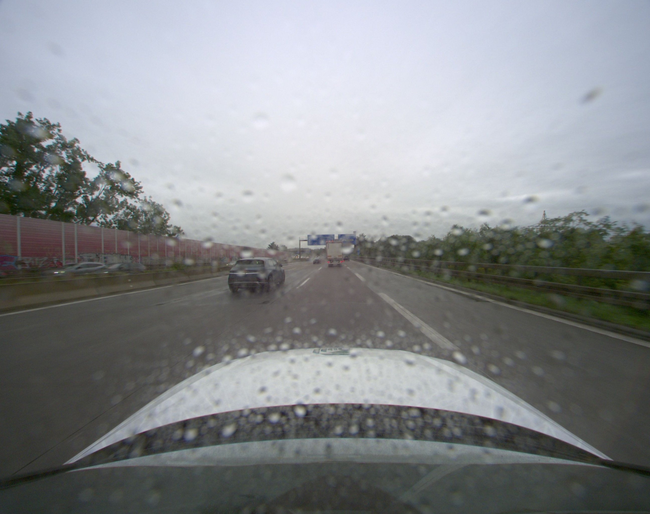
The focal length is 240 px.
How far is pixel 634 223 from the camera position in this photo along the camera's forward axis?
1015 cm

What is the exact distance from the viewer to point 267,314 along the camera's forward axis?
6627 millimetres

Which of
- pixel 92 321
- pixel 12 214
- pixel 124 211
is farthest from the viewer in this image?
pixel 124 211

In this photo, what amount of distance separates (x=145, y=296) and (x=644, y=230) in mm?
21425

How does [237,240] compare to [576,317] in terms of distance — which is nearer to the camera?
[576,317]

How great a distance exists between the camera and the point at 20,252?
23.8m

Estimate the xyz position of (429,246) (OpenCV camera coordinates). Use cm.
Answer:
(1208, -108, 2932)

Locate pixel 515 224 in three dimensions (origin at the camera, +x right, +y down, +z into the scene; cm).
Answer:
(2316, -382, 3020)

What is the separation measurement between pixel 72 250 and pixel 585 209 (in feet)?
154

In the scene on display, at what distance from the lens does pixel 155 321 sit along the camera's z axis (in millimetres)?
6049

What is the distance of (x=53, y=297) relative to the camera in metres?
9.25

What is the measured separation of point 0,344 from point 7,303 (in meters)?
5.57

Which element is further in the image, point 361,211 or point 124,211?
point 361,211

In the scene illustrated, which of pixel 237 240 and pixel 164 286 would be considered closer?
pixel 237 240

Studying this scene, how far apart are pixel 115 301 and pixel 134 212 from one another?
133ft

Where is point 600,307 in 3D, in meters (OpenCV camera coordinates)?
(6.64, 1.26, 5.96)

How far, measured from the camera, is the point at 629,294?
508 cm

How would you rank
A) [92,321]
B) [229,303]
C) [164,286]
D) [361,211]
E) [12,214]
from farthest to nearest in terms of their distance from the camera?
1. [361,211]
2. [12,214]
3. [164,286]
4. [229,303]
5. [92,321]

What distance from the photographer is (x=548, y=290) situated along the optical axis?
23.1 feet

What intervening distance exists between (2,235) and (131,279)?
2216 cm

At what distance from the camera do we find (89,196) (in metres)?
35.8

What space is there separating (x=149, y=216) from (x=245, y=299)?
4418 centimetres

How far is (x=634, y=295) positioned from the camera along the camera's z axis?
502 cm
